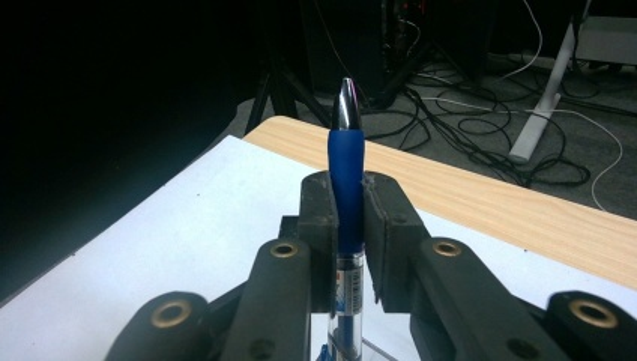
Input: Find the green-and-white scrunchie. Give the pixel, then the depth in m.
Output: not in view
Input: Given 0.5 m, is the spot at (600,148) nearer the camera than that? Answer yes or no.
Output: no
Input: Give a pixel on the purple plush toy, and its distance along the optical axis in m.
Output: not in view
